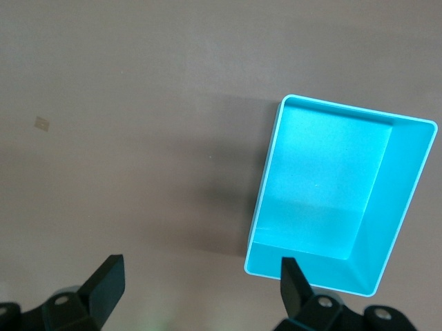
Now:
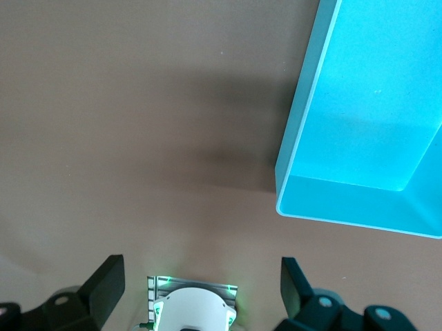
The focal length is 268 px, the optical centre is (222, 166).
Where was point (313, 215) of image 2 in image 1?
[271, 274]
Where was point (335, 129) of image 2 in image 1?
[291, 210]
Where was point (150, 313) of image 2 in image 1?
out of view
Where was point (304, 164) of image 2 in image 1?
[270, 236]
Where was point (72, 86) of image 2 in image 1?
[105, 173]
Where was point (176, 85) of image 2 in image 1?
[177, 176]
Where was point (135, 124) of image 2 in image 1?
[146, 201]
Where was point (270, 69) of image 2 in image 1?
[242, 168]
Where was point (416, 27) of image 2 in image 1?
[335, 147]
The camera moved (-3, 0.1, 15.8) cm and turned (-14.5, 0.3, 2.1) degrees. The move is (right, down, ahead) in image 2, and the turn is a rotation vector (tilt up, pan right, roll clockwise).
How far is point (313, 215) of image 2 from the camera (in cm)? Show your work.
Same point in image 1: (271, 274)
Lens distortion: small
Without the rotation = (271, 274) rotated by (14.5, -0.3, -2.1) degrees = (269, 199)
Shift in x = 269 − 313 = -44 px
Pixels from centre = 269 − 222 = 47 px
Depth = (focal length × move right − pixels from centre × move ahead) / shift = (268 × (-3) − 47 × 15.8) / (-44) = (-804 − 742.6) / (-44) = -1546.6 / (-44) = 35.1 cm
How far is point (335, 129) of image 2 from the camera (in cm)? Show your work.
Same point in image 1: (291, 210)
Lens distortion: small
Without the rotation = (291, 210) rotated by (14.5, -0.3, -2.1) degrees = (289, 139)
Shift in x = 289 − 335 = -46 px
Pixels from centre = 289 − 222 = 67 px
Depth = (focal length × move right − pixels from centre × move ahead) / shift = (268 × (-3) − 67 × 15.8) / (-46) = (-804 − 1058.6) / (-46) = -1862.6 / (-46) = 40.5 cm
